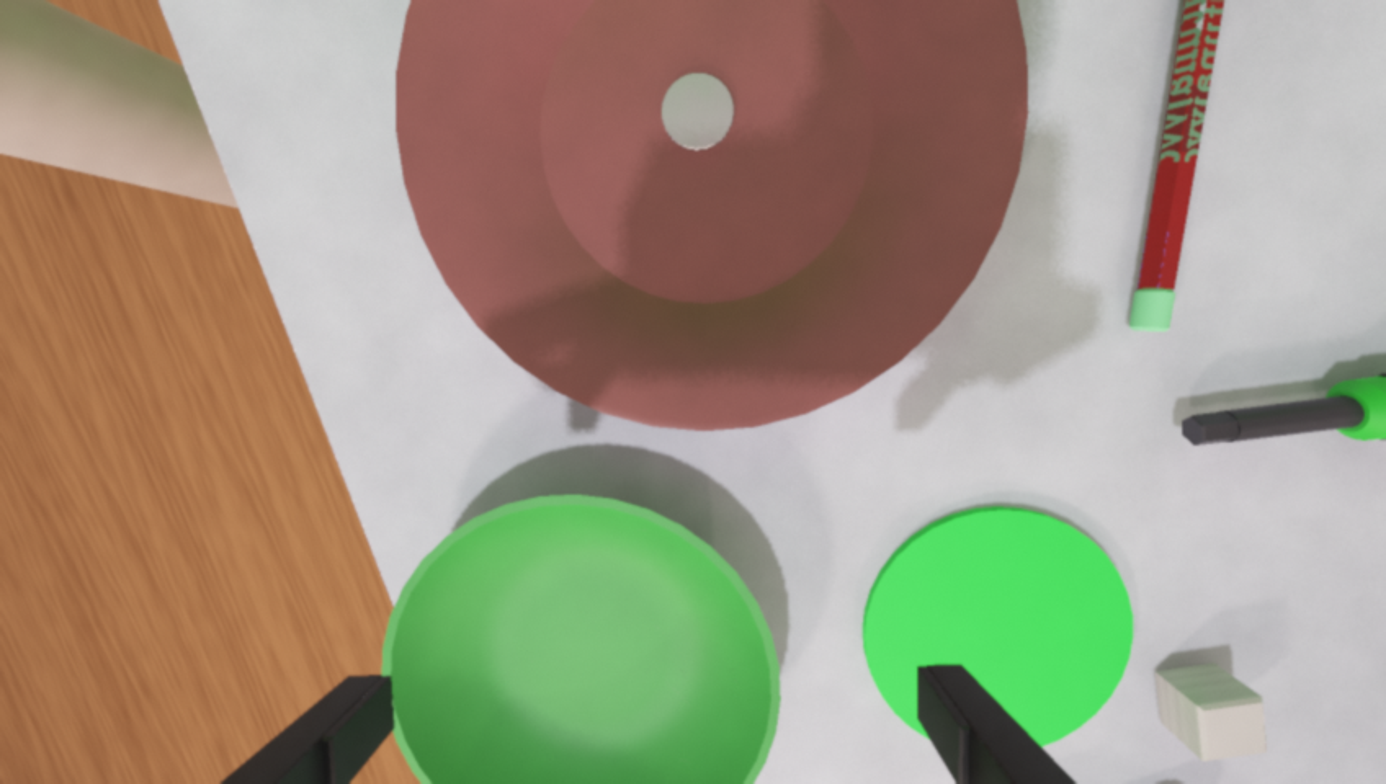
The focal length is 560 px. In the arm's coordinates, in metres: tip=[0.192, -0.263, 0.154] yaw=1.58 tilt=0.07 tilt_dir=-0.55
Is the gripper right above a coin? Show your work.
Coin: at (697, 111)
Spot straight below the gripper: (680, 542)
Offset right in the image ~ 0.008 m
Offset up in the image ~ 0.131 m
Image right, in the arm's axes = (cos(yaw), sin(yaw)) = (cos(1.58), sin(1.58)) = (-0.009, 1.000)
Image up, in the arm's axes = (-sin(yaw), cos(yaw)) = (-1.000, -0.009)
Move = offset right * image right + offset up * image up = 0.008 * (-0.009, 1.000) + 0.131 * (-1.000, -0.009) = (-0.131, 0.007) m
New position = tip + move = (0.192, -0.263) + (-0.131, 0.007) = (0.061, -0.256) m
Distance to move = sqrt((-0.131)**2 + 0.007**2) = 0.131 m
Lined up (within 0.02 m)? 0.131 >= 0.02, so no
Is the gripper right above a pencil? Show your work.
Pencil: at (1177, 164)
Spot straight below the gripper: (680, 542)
Offset right in the image ~ 0.149 m
Offset up in the image ~ 0.109 m
Image right, in the arm's axes = (cos(yaw), sin(yaw)) = (cos(1.58), sin(1.58)) = (-0.009, 1.000)
Image up, in the arm's axes = (-sin(yaw), cos(yaw)) = (-1.000, -0.009)
Move = offset right * image right + offset up * image up = 0.149 * (-0.009, 1.000) + 0.109 * (-1.000, -0.009) = (-0.110, 0.148) m
New position = tip + move = (0.192, -0.263) + (-0.110, 0.148) = (0.082, -0.115) m
Distance to move = sqrt((-0.110)**2 + 0.148**2) = 0.184 m
Lined up (within 0.02 m)? 0.184 >= 0.02, so no
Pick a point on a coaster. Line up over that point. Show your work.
Coaster: at (1002, 618)
Spot straight below the gripper: (680, 542)
Offset right in the image ~ 0.107 m
Offset up in the image ~ -0.035 m
Image right, in the arm's axes = (cos(yaw), sin(yaw)) = (cos(1.58), sin(1.58)) = (-0.009, 1.000)
Image up, in the arm's axes = (-sin(yaw), cos(yaw)) = (-1.000, -0.009)
Move = offset right * image right + offset up * image up = 0.107 * (-0.009, 1.000) + (-0.035) * (-1.000, -0.009) = (0.034, 0.107) m
New position = tip + move = (0.192, -0.263) + (0.034, 0.107) = (0.226, -0.156) m
Distance to move = sqrt(0.034**2 + 0.107**2) = 0.112 m
Already lined up (within 0.02 m)? 0.112 >= 0.02, so no
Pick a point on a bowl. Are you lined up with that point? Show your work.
Bowl: at (581, 654)
Spot straight below the gripper: (680, 542)
Offset right in the image ~ -0.037 m
Offset up in the image ~ -0.048 m
Image right, in the arm's axes = (cos(yaw), sin(yaw)) = (cos(1.58), sin(1.58)) = (-0.009, 1.000)
Image up, in the arm's axes = (-sin(yaw), cos(yaw)) = (-1.000, -0.009)
Move = offset right * image right + offset up * image up = -0.037 * (-0.009, 1.000) + (-0.048) * (-1.000, -0.009) = (0.048, -0.037) m
New position = tip + move = (0.192, -0.263) + (0.048, -0.037) = (0.240, -0.300) m
Distance to move = sqrt(0.048**2 + (-0.037)**2) = 0.061 m
Lined up (within 0.02 m)? 0.061 >= 0.02, so no
